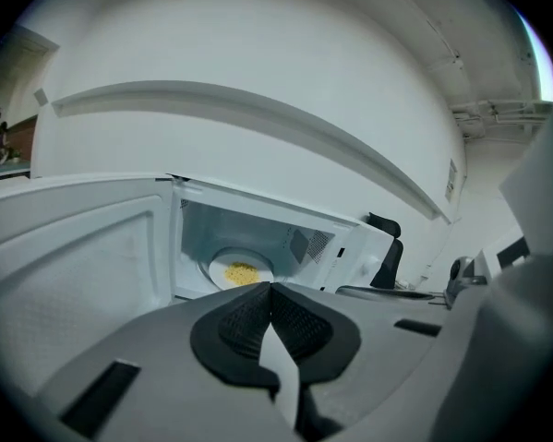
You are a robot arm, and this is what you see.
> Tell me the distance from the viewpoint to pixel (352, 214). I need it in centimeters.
104.7 cm.
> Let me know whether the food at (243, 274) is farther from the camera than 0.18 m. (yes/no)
Yes.
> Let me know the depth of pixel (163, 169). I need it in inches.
26.9 in.
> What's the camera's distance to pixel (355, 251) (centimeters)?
25.0 cm.
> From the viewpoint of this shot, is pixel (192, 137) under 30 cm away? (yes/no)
No.
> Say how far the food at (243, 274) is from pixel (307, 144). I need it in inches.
33.8 in.
